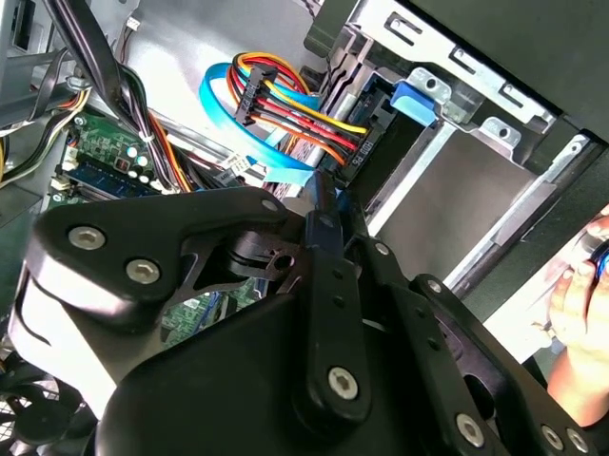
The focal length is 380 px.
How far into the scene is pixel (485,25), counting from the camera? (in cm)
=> About 11.5 centimetres.
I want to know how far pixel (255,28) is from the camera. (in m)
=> It's 0.266 metres away.
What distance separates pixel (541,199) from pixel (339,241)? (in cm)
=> ~9.3 centimetres
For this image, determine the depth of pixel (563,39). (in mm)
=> Looks like 116 millimetres.
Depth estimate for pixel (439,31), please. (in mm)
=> About 118 millimetres from the camera.
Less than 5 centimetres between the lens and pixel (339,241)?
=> no
